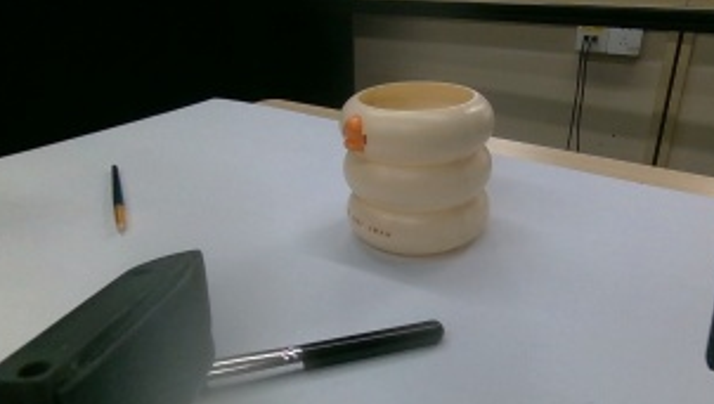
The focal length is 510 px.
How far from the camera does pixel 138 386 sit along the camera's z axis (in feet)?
0.224

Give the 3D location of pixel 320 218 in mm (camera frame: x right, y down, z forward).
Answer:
(-27, 14, 410)

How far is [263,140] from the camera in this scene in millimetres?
595

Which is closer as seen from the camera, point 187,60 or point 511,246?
point 511,246

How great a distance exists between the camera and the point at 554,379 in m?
0.236

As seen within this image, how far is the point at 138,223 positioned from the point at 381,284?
8.58 inches

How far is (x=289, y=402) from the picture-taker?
24.0 cm

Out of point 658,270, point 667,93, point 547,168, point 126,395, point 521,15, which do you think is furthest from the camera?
point 667,93

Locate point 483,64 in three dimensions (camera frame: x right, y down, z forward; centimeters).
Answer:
(40.1, -43.0, 160.6)

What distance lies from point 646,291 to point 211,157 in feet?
1.415

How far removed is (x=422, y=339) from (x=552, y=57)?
4.604ft

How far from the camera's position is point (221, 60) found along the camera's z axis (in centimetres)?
142.2

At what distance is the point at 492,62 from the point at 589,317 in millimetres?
1430

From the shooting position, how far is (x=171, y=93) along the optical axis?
1.308m

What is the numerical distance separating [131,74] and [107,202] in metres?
0.852

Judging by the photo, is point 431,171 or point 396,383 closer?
point 396,383

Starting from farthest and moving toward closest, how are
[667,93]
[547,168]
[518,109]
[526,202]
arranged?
[518,109] → [667,93] → [547,168] → [526,202]

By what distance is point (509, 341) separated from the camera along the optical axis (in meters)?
0.263

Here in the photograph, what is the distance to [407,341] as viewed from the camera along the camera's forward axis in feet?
0.858

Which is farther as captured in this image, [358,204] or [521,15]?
[521,15]

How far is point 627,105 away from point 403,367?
1.403 meters

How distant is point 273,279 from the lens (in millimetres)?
336

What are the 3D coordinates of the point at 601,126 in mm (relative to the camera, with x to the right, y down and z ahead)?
(720, -223, 1451)
